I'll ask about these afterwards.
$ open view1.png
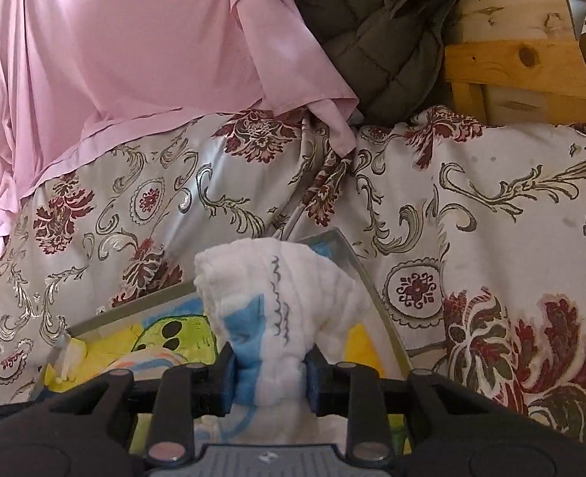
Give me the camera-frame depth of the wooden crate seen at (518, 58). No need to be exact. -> 28 cm
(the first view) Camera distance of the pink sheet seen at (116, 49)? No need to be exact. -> 70 cm
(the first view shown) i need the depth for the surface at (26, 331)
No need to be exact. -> 37 cm
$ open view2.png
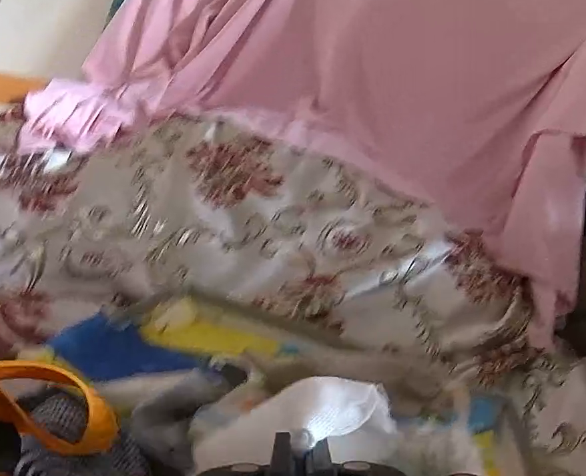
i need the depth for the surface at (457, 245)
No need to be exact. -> 64 cm
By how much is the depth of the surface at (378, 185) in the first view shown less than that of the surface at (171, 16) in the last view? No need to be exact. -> 66 cm
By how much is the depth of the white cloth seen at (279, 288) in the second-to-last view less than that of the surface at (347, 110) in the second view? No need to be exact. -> 86 cm
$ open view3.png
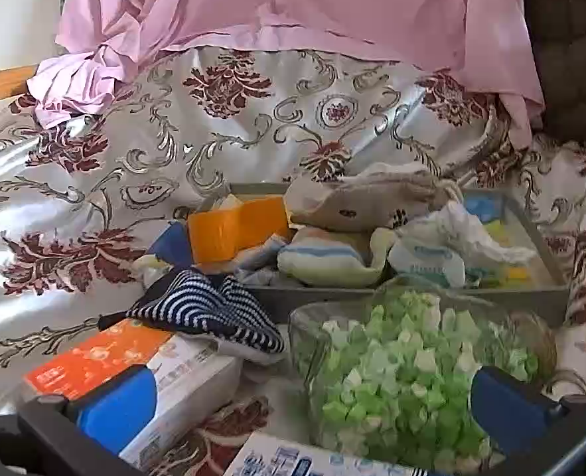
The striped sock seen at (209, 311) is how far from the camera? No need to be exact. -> 34 cm
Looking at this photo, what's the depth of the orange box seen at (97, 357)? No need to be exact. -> 28 cm
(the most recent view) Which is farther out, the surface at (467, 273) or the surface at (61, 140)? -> the surface at (61, 140)
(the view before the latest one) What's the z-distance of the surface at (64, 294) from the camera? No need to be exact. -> 44 cm
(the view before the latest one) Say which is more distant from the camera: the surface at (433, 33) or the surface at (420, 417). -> the surface at (433, 33)
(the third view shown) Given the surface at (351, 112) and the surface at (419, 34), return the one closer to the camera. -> the surface at (351, 112)
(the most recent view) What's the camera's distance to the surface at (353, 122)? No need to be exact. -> 69 cm
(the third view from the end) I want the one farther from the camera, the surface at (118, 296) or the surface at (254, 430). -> the surface at (118, 296)
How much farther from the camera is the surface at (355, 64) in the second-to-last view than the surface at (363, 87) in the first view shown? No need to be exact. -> 49 cm
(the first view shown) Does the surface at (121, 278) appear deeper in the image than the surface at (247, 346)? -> yes
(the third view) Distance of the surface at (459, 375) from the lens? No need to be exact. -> 26 cm
